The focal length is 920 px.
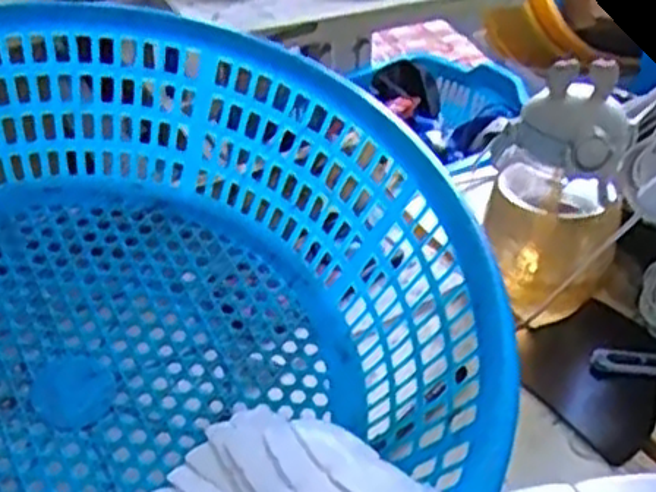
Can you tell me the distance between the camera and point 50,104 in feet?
2.427

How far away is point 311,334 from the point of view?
2.280ft

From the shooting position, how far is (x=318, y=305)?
2.326 ft

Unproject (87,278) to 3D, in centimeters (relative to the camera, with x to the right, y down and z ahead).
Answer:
(-18.3, 2.5, 69.8)

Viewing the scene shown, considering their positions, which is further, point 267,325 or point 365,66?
point 365,66

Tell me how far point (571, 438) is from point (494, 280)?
0.541 feet

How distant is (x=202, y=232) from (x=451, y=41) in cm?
163.5

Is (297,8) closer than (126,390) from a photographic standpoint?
No

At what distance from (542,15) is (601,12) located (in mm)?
260

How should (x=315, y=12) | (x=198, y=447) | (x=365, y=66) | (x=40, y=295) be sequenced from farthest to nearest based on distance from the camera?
1. (x=365, y=66)
2. (x=315, y=12)
3. (x=40, y=295)
4. (x=198, y=447)

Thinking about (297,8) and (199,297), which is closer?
(199,297)

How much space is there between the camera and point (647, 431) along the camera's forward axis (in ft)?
2.205

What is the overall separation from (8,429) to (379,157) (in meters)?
0.319

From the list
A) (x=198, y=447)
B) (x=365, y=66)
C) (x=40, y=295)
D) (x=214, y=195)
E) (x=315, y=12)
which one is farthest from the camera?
(x=365, y=66)

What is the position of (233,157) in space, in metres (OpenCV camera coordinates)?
(-0.076, -0.072, 0.743)

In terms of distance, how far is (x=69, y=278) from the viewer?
0.695 meters

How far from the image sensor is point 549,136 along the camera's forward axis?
2.372 ft

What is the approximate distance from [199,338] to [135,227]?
0.125 m

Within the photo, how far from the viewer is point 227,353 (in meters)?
0.669

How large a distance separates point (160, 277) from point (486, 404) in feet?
0.961

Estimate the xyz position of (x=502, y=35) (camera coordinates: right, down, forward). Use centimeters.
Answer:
(51.3, -61.6, 268.5)

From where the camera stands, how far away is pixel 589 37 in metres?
2.504

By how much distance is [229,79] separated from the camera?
72.6 cm
